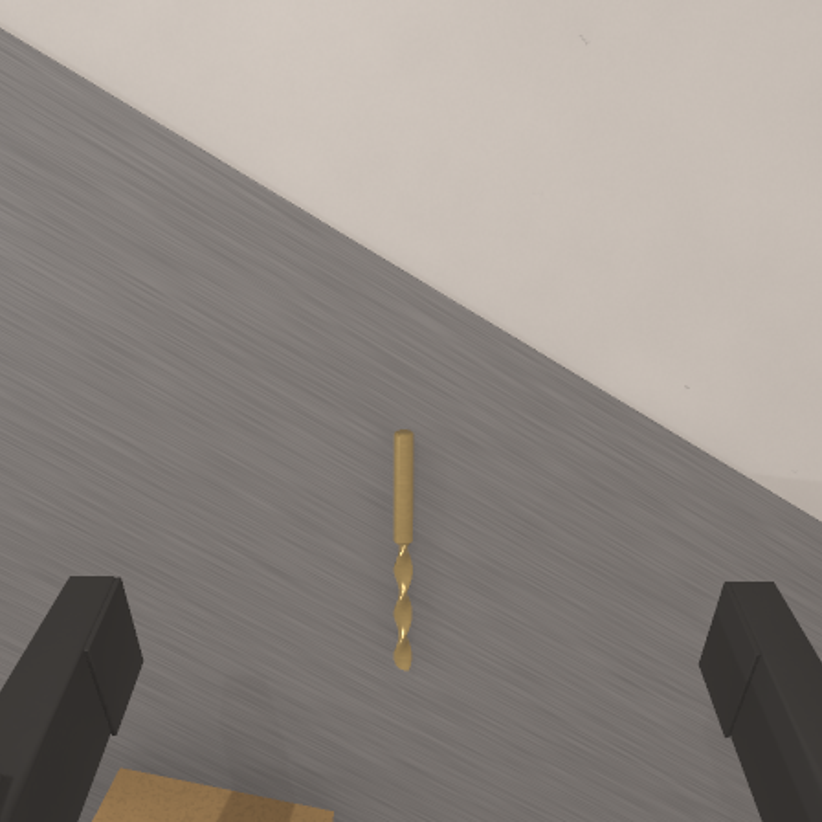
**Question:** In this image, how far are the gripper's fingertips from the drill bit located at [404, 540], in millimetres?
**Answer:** 39 mm

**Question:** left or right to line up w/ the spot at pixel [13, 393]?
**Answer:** left

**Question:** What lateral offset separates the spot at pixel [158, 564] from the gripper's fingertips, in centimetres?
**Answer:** left 6.5 cm

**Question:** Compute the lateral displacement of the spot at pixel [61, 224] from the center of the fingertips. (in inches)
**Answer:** left 3.1 in

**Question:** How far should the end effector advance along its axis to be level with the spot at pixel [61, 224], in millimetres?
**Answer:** 64 mm

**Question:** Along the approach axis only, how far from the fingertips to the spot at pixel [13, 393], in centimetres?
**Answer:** 5.2 cm

